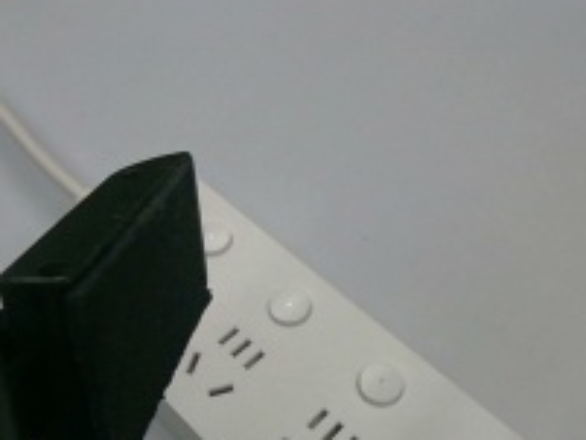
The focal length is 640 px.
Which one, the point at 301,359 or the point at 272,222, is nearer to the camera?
the point at 301,359

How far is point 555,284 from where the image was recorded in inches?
10.35

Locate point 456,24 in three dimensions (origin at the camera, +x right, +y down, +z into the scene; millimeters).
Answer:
(104, -125, 393)

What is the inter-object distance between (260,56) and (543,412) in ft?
0.817

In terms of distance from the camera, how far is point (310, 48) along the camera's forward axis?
1.242 ft

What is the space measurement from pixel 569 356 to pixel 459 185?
0.100m

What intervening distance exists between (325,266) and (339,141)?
8.0 cm

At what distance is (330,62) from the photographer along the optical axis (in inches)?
14.51

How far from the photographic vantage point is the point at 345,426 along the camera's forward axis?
0.196 meters

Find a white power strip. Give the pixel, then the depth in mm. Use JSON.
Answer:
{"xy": [351, 426], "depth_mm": 196}

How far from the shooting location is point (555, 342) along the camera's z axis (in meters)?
0.244

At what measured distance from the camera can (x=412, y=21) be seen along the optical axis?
0.395 metres

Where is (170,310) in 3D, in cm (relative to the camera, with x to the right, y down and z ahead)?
(-1.8, 1.3, 9.7)

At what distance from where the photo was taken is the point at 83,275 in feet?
0.247

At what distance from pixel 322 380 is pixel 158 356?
121mm

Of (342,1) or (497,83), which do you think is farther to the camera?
(342,1)

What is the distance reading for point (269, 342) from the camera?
0.709 feet

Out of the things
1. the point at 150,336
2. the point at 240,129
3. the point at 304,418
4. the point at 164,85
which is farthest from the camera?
the point at 164,85
